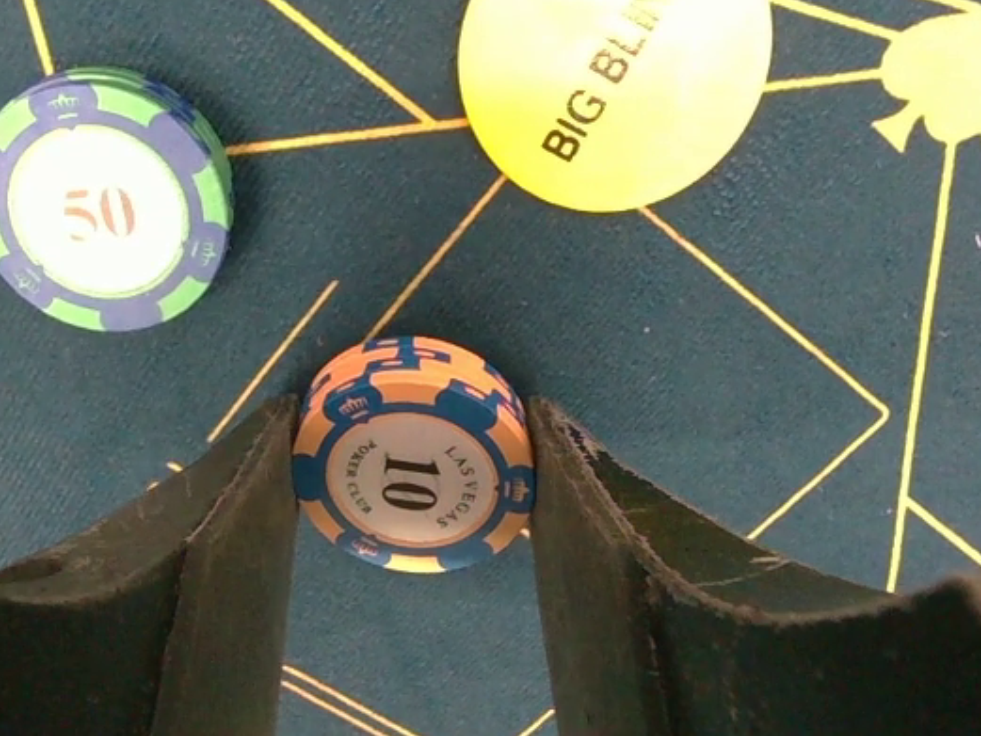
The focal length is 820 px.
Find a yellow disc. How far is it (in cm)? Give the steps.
Pixel: (614, 48)
Opposite edges: (472, 0), (760, 96)
Size in pixels = sqrt((760 - 472)^2 + (96 - 0)^2) = 304 px
True size ≈ 4.8 cm
Depth = focal length * true size / size in pixels = 820 * 4.8 / 304 = 12.9 cm
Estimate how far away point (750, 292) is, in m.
0.145
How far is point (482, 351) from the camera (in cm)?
14.8
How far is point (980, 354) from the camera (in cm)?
15.1
